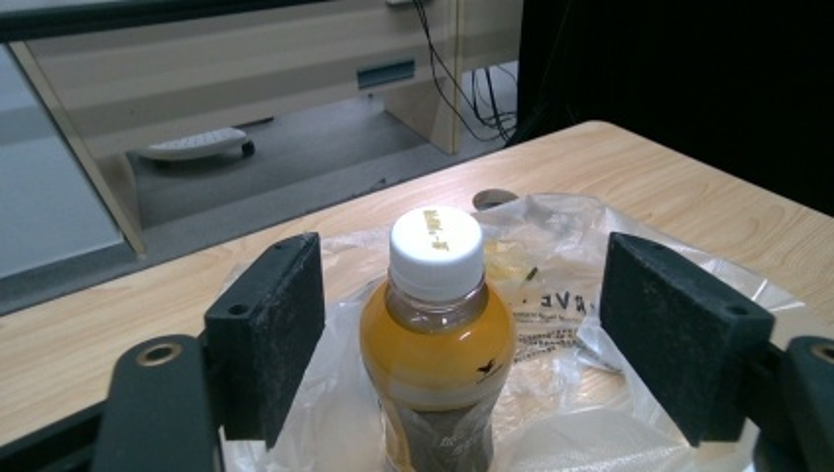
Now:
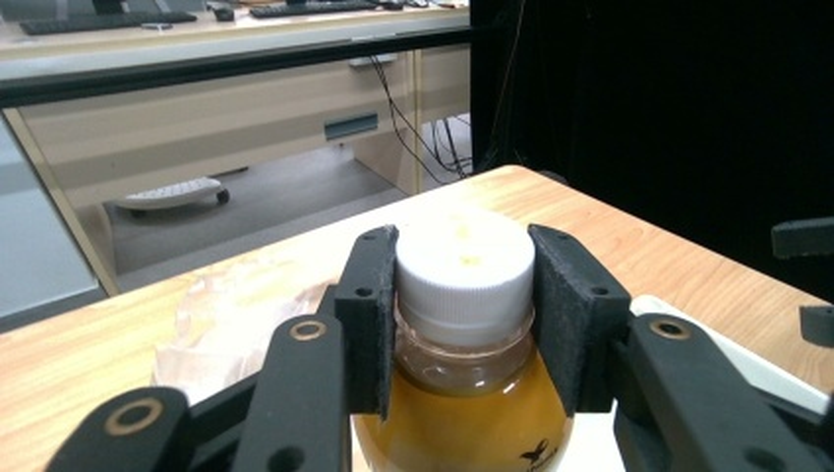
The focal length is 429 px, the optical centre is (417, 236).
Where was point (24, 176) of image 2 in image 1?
[40, 121]
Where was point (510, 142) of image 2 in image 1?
[561, 96]
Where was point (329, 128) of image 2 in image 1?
[362, 76]
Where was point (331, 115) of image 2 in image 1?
[365, 60]
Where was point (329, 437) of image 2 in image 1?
on the gripper
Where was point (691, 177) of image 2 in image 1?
[775, 140]
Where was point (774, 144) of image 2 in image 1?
out of view
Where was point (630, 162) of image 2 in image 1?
[699, 120]
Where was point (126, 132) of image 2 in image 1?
[145, 76]
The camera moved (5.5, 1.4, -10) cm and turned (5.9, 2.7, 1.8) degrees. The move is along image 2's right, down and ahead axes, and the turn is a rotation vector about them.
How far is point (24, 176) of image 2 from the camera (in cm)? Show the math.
In image 1: (40, 121)
Lens distortion: small
Without the rotation = (40, 121) rotated by (-5.9, -2.7, -1.8) degrees = (8, 176)
Parallax in x = 8 - 24 = -16 px
Pixels from centre = 8 - 417 = -409 px
Depth = (focal length * move right - pixels from centre * move ahead) / parallax = (429 * 5.5 - (-409) * (-10)) / (-16) = (2359.5 - 4090) / (-16) = -1730.5 / (-16) = 108.2 cm
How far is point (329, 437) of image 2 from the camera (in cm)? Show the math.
In image 1: it moves with the camera, so can't triangulate
Depth by eye ≈ 4.8 cm
